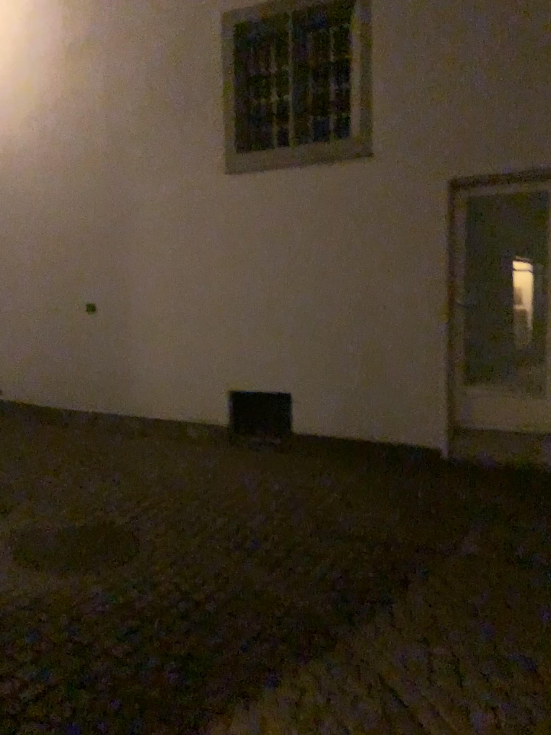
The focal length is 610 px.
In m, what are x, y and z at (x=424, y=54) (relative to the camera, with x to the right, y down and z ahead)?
(1.08, -2.20, 4.40)

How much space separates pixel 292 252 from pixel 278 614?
2.97 meters

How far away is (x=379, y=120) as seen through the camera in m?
4.59

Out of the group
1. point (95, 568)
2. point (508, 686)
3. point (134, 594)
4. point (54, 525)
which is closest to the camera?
point (508, 686)

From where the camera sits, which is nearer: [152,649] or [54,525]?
[152,649]

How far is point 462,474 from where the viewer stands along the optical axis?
14.5ft

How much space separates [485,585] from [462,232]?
8.65 ft

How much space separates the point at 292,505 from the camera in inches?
159

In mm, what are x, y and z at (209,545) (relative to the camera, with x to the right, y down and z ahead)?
(-379, 1087, 3568)

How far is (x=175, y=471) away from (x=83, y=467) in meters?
0.73

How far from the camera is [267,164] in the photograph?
495 centimetres

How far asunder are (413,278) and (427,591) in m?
2.39

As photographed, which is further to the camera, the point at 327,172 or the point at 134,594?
the point at 327,172

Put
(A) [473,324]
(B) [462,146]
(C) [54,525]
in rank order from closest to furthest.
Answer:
(C) [54,525], (B) [462,146], (A) [473,324]

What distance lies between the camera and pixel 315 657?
2.46 m

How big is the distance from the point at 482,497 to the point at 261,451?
1.75 m

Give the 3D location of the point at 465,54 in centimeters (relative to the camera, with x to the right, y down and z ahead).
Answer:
(133, -213, 428)

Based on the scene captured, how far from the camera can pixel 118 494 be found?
431cm

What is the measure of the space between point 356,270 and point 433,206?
2.40ft

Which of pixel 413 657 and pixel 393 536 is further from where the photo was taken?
pixel 393 536

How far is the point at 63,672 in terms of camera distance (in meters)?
2.31

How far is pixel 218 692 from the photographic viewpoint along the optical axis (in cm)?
221

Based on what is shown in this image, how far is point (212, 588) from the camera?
3053mm
